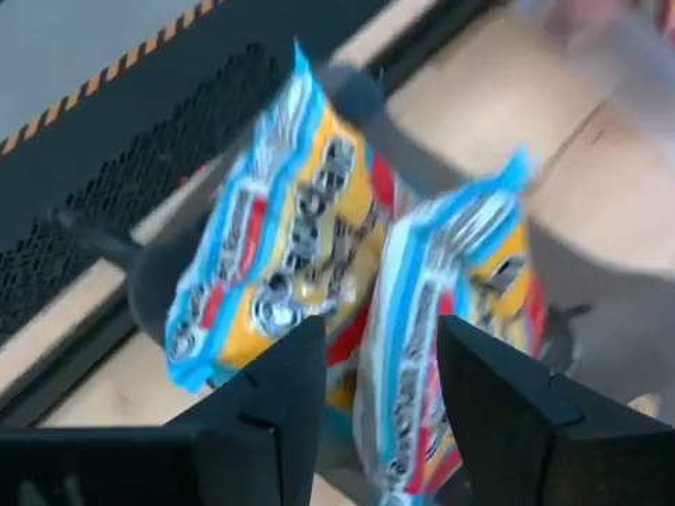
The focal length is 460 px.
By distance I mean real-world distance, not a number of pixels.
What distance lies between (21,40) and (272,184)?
59.23 inches

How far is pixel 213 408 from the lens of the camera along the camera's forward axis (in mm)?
63

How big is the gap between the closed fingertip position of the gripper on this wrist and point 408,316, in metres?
0.037

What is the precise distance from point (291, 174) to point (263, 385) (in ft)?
0.373

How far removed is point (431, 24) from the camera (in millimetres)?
281

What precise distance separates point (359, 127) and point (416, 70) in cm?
10.8

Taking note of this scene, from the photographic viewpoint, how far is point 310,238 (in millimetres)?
175

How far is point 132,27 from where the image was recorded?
128.2 centimetres

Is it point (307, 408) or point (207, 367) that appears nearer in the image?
point (307, 408)

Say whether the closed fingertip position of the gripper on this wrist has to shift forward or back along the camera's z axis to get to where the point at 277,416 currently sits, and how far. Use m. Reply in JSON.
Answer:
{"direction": "back", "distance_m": 0.048}

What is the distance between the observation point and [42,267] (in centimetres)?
56.0

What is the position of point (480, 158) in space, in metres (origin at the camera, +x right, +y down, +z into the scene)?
(0.086, -0.057, 0.276)

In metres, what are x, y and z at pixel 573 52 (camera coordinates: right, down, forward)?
(0.148, -0.126, 0.284)

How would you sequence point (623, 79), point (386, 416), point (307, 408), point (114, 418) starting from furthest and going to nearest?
point (623, 79), point (114, 418), point (386, 416), point (307, 408)

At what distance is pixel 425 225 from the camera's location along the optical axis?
0.150 meters

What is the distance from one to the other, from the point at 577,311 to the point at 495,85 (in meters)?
0.152

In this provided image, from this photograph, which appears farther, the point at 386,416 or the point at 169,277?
the point at 169,277

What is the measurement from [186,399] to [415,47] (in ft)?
0.803

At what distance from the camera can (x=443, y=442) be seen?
0.146 meters

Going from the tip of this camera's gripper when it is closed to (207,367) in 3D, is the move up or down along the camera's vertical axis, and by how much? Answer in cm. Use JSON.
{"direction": "down", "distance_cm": 1.9}

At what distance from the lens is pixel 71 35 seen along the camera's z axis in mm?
1273

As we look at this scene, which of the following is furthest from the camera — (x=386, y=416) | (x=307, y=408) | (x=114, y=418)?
(x=114, y=418)

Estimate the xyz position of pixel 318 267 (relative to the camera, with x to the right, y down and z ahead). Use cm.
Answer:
(-0.7, 0.6, 17.6)

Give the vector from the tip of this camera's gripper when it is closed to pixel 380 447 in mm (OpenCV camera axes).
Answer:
(3, 39, 29)

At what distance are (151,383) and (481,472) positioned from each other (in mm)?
209

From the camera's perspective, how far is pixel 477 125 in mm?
281

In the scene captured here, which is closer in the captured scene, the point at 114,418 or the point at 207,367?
the point at 207,367
